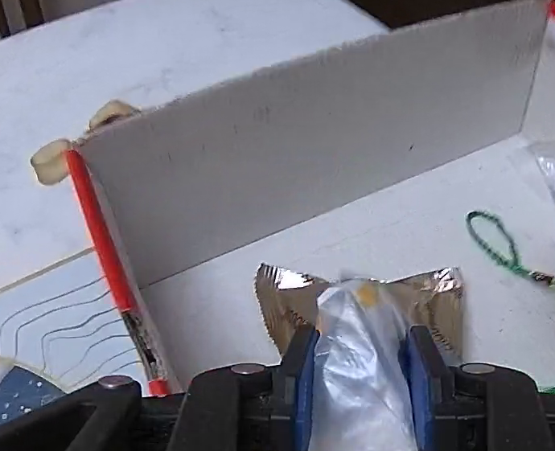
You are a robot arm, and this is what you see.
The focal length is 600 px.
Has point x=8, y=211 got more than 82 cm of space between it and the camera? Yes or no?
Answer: No.
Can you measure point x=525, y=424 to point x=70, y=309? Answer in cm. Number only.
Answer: 29.0
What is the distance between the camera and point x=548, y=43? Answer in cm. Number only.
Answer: 32.2
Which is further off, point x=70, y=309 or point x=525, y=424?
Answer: point x=70, y=309
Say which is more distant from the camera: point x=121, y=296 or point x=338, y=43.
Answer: point x=338, y=43
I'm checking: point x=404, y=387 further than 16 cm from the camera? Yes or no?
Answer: No.
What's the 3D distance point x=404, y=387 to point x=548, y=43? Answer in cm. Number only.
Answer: 28.1
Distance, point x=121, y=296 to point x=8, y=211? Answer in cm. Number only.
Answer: 22.1
